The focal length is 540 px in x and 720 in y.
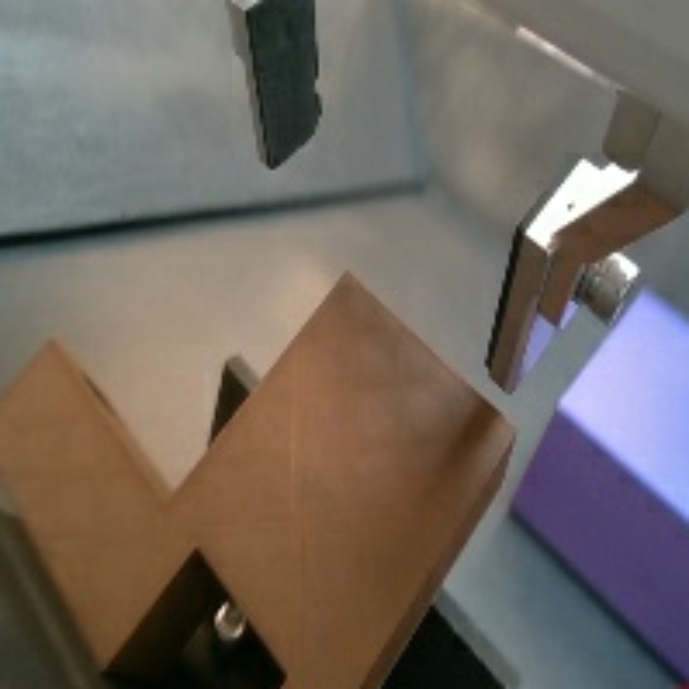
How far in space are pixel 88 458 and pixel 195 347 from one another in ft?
0.41

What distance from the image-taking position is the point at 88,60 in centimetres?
31.0

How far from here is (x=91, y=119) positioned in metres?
0.31

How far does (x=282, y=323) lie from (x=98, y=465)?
0.17 meters

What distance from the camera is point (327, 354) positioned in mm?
150

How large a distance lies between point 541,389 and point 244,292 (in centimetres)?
21.0

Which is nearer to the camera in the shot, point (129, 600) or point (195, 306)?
point (129, 600)

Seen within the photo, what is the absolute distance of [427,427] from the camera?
0.14m

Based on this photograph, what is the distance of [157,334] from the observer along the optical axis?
10.56 inches

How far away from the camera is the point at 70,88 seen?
11.79 inches

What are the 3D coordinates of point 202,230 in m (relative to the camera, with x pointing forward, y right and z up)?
(0.353, -0.092, 0.056)

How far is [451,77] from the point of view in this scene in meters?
0.57

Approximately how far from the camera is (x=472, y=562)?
240mm

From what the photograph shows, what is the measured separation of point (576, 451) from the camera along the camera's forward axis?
0.24 m

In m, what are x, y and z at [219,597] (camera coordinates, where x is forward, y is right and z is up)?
(0.158, -0.036, -0.055)

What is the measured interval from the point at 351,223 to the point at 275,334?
17.0 centimetres

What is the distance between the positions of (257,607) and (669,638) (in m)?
0.20

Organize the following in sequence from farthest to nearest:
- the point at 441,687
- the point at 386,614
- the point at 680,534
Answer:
1. the point at 680,534
2. the point at 441,687
3. the point at 386,614

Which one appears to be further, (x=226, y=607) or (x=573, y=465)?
(x=573, y=465)

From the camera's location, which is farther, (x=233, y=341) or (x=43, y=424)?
(x=233, y=341)

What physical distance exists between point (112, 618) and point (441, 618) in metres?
0.09

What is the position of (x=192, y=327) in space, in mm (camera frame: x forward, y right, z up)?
(282, -79, 7)

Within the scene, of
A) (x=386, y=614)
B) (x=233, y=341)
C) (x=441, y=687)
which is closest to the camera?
(x=386, y=614)
